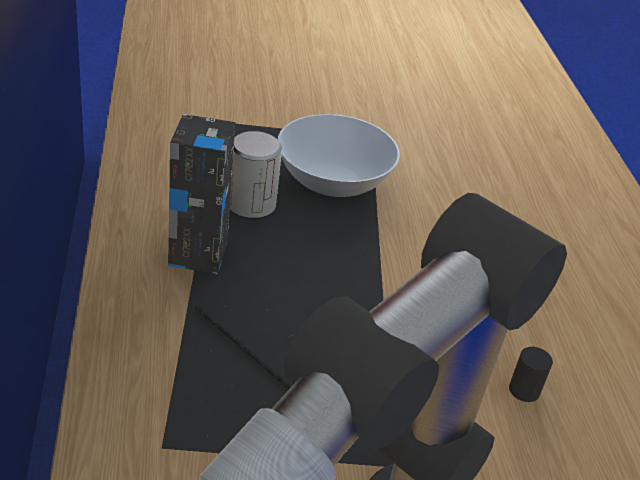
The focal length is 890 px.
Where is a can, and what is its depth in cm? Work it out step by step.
Position in the image: (255, 174)
Edges: (253, 218), (258, 132)
Size in the image = √((258 - 253)² + (218 - 132)²) = 86 px
True size ≈ 12.5 cm
Distance from the camera = focal length × true size / size in the image = 890 × 12.5 / 86 = 129.4 cm
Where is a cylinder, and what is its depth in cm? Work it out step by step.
Position in the image: (530, 374)
Edges: (520, 399), (540, 348)
Size in the image = √((540 - 520)² + (399 - 348)²) = 55 px
True size ≈ 6.8 cm
Distance from the camera = focal length × true size / size in the image = 890 × 6.8 / 55 = 110.0 cm
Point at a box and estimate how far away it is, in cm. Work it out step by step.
Position in the image: (200, 192)
Edges: (193, 269), (204, 117)
Size in the image = √((204 - 193)² + (269 - 117)²) = 152 px
True size ≈ 20.9 cm
Distance from the camera = focal length × true size / size in the image = 890 × 20.9 / 152 = 122.4 cm
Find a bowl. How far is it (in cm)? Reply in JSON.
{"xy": [337, 154], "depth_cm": 146.3}
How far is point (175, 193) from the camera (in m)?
1.14
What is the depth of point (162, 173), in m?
1.38
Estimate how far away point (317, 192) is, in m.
1.36
